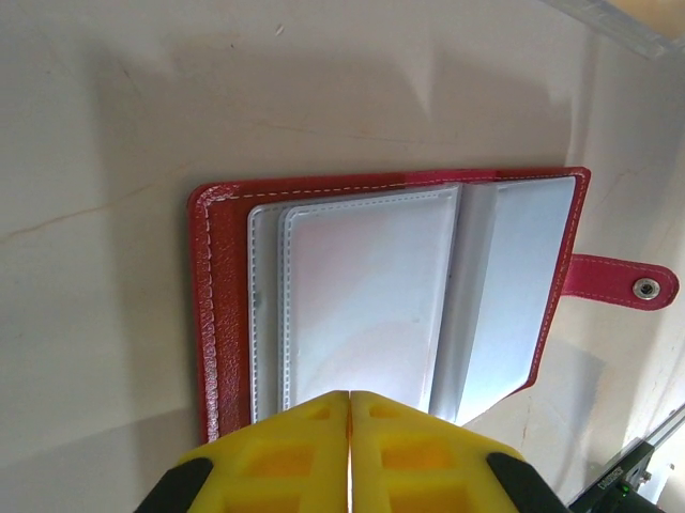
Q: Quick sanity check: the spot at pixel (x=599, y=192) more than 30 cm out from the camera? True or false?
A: False.
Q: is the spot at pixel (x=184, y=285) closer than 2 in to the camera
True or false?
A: False.
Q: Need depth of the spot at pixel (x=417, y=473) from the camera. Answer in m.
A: About 0.061 m.
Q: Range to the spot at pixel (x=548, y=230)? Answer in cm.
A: About 15.7 cm.
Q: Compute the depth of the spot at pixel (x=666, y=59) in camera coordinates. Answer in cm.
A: About 19.2 cm.
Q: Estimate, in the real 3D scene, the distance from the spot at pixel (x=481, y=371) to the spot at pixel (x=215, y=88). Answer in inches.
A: About 5.2 in.
